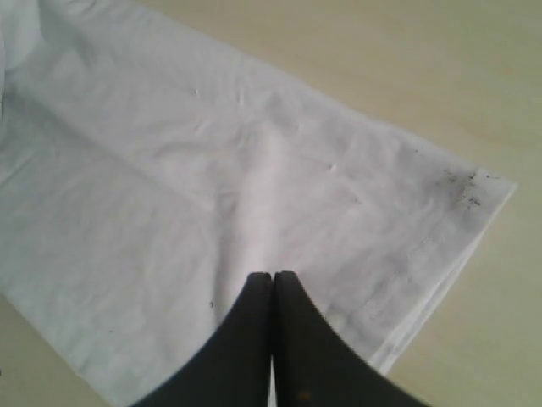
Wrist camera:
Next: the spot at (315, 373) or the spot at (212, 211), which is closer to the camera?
the spot at (315, 373)

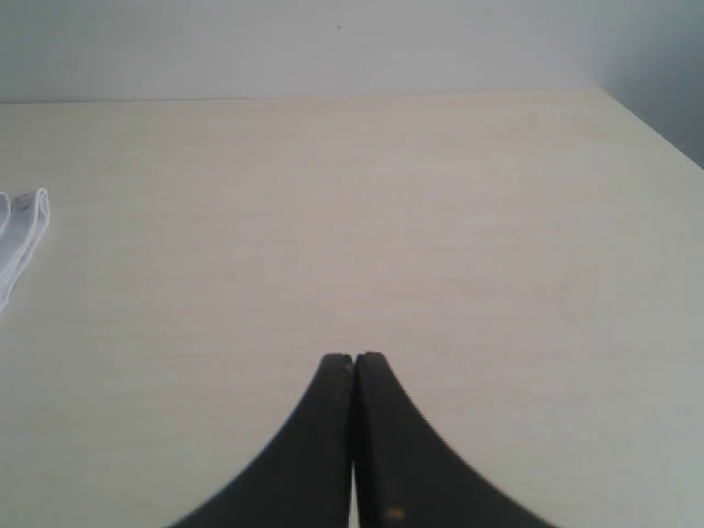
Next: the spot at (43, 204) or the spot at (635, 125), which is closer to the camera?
the spot at (43, 204)

